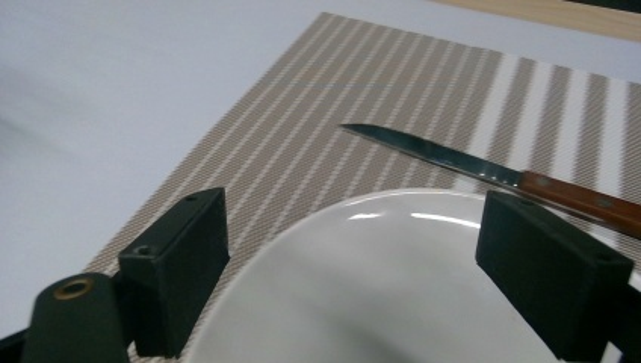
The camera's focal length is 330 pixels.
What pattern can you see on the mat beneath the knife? It has woven-looking stripes in brownish grey and white.
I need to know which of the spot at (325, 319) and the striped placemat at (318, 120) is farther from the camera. the striped placemat at (318, 120)
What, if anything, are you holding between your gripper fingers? Nothing; the fingers are open
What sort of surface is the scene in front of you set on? It is set on a plain, pale tabletop or cloth-like surface.
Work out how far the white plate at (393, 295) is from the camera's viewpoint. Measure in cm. 14.9 cm
